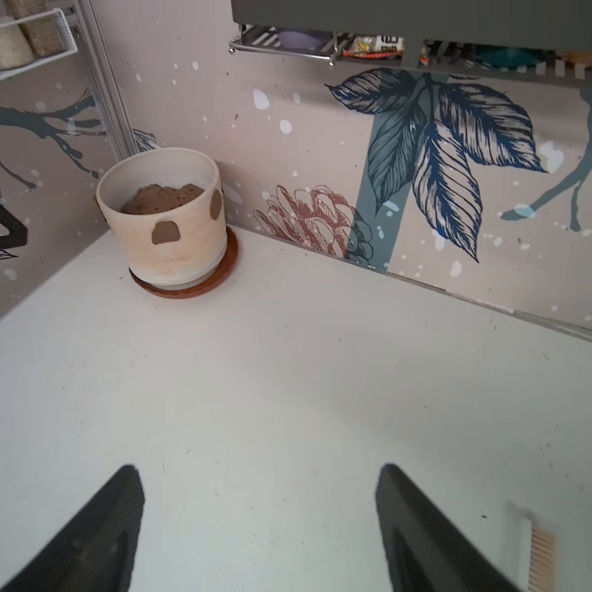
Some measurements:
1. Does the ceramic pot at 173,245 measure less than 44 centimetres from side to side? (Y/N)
Y
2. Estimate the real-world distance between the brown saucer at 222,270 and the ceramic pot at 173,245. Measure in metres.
0.127 metres
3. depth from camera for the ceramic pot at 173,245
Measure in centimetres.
52.7 centimetres
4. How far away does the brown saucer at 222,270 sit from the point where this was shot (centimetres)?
63.1 centimetres
